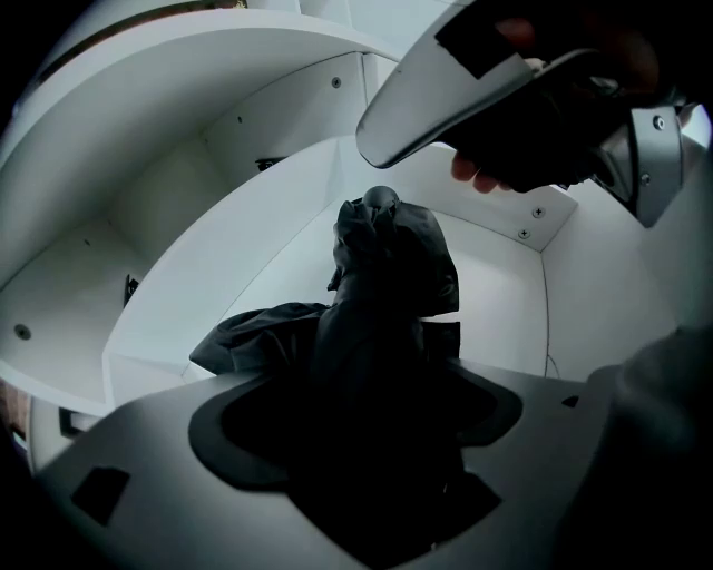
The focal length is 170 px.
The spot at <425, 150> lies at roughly 0.14m from the camera.
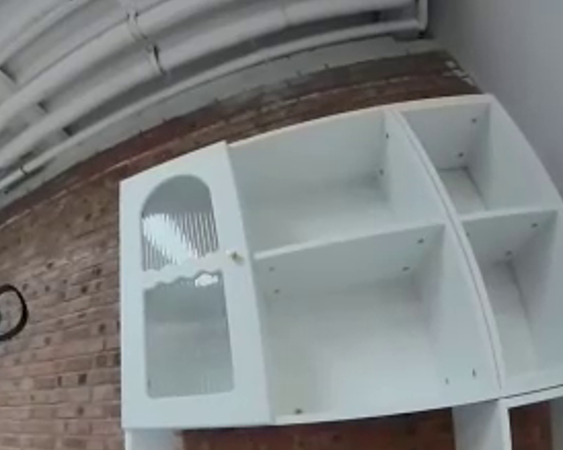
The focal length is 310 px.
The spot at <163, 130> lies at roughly 1.40m from the camera.
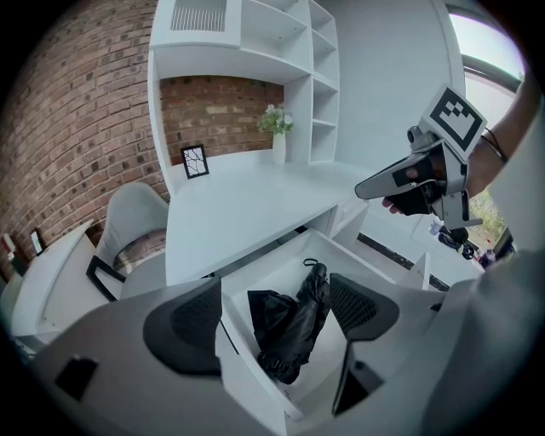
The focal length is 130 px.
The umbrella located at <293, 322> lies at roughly 0.20m from the camera.
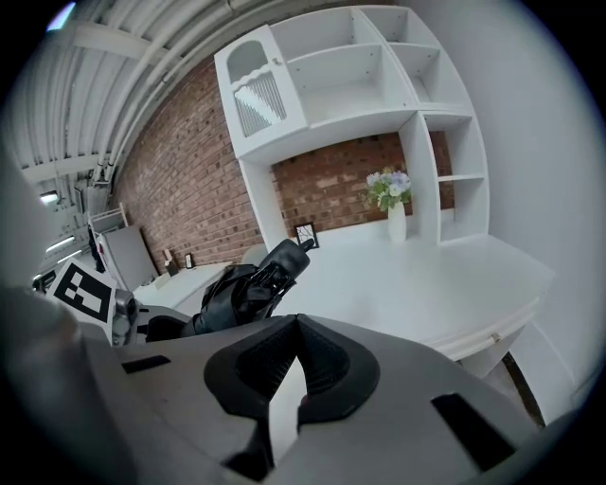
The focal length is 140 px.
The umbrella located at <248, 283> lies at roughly 0.12m from the camera.
